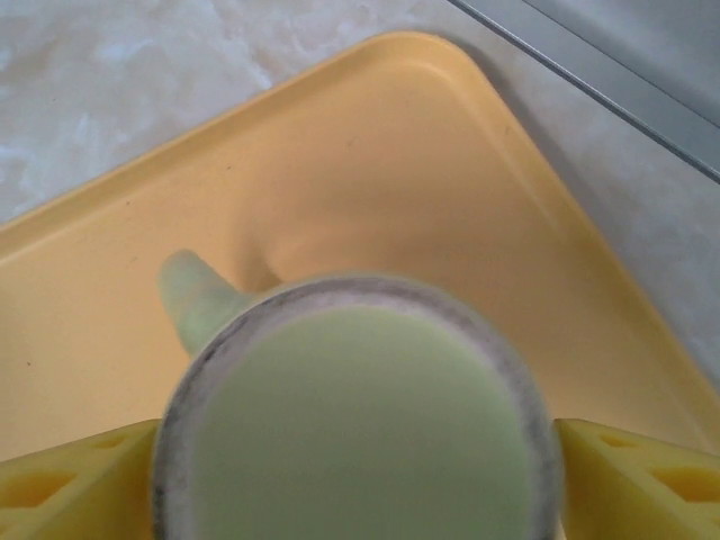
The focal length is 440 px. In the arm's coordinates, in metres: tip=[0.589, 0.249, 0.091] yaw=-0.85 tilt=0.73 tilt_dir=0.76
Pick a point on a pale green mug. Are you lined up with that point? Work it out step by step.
Pale green mug: pixel (343, 407)
Going straight down, the gripper lands at: (363, 441)
Offset right in the image ≈ -0.002 m
Offset up in the image ≈ 0.007 m
Image right, in the arm's axes = (cos(yaw), sin(yaw)) = (cos(-0.85), sin(-0.85)) = (0.660, -0.751)
Image up, in the arm's axes = (-sin(yaw), cos(yaw)) = (0.751, 0.660)
Move = offset right × image right + offset up × image up = -0.002 × (0.660, -0.751) + 0.007 × (0.751, 0.660) = (0.004, 0.006) m
Goal = tip + move = (0.589, 0.249) + (0.004, 0.006) = (0.593, 0.255) m
Length of the move = √(0.004² + 0.006²) = 0.007 m
Lined up (within 0.02 m)? 0.007 < 0.02, so yes
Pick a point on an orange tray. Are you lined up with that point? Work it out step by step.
Orange tray: pixel (388, 162)
Going straight down, the gripper lands at: (363, 441)
Offset right in the image ≈ 0.010 m
Offset up in the image ≈ 0.103 m
Image right, in the arm's axes = (cos(yaw), sin(yaw)) = (cos(-0.85), sin(-0.85)) = (0.660, -0.751)
Image up, in the arm's axes = (-sin(yaw), cos(yaw)) = (0.751, 0.660)
Move = offset right × image right + offset up × image up = 0.010 × (0.660, -0.751) + 0.103 × (0.751, 0.660) = (0.084, 0.060) m
Goal = tip + move = (0.589, 0.249) + (0.084, 0.060) = (0.673, 0.309) m
Length of the move = √(0.084² + 0.060²) = 0.103 m
Lined up (within 0.02 m)? 0.103 ≥ 0.02, so no
